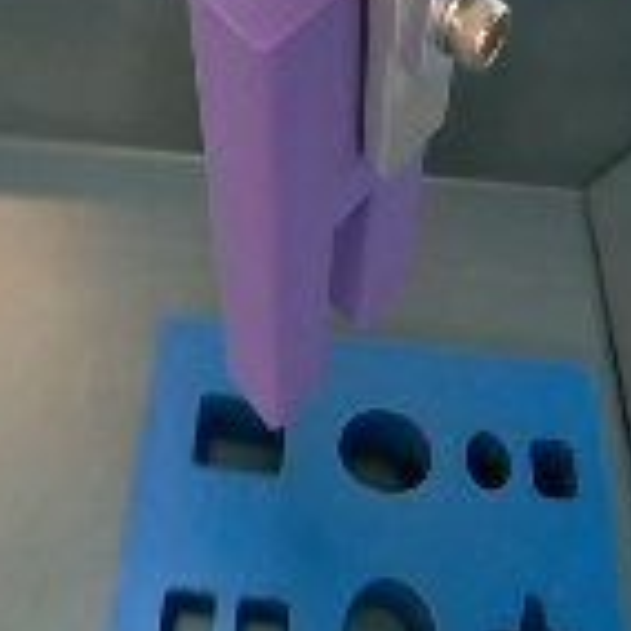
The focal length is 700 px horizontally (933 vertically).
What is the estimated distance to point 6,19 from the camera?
40.3cm

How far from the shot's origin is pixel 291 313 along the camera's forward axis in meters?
0.162

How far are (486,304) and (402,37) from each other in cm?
33.1

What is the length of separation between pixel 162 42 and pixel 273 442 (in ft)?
0.628

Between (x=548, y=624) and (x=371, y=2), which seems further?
(x=548, y=624)

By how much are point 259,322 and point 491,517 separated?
0.212 m

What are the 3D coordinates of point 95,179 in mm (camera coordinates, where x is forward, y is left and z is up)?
(445, 142, 66)

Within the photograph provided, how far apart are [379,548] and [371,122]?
221 mm

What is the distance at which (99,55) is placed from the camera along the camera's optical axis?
417 millimetres

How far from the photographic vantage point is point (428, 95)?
0.139 metres

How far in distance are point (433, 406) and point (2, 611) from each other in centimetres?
22.7

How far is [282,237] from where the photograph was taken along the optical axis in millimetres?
143

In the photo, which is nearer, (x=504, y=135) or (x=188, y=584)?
(x=188, y=584)

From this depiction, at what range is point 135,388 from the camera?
15.72 inches

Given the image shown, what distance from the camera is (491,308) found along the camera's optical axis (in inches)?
17.11

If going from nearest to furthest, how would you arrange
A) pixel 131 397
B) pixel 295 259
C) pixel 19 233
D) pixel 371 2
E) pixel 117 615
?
1. pixel 371 2
2. pixel 295 259
3. pixel 117 615
4. pixel 131 397
5. pixel 19 233

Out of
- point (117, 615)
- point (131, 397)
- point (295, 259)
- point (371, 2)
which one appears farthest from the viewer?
point (131, 397)

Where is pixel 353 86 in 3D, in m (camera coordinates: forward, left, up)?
(0.133, -0.007, 0.034)

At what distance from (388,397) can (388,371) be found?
1.1cm

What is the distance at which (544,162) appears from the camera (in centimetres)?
46.0

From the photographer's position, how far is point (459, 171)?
1.524 feet

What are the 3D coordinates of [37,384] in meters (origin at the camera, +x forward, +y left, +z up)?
(0.395, 0.156, -0.028)
